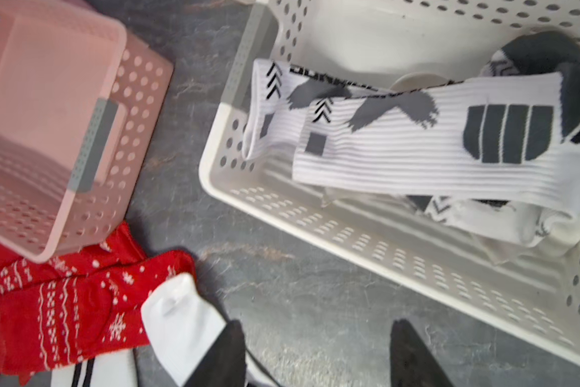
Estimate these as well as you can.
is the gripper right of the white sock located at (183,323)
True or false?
True
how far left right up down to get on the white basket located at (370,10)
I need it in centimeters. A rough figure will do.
5 cm right and 5 cm up, roughly.
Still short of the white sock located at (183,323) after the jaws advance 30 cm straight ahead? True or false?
False
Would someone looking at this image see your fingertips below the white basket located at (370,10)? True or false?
True.
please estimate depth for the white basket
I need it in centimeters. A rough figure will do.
Somewhere near 32 cm.
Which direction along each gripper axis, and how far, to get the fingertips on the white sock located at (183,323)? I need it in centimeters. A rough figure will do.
It's 13 cm left, 19 cm down and 15 cm forward in the gripper's frame.
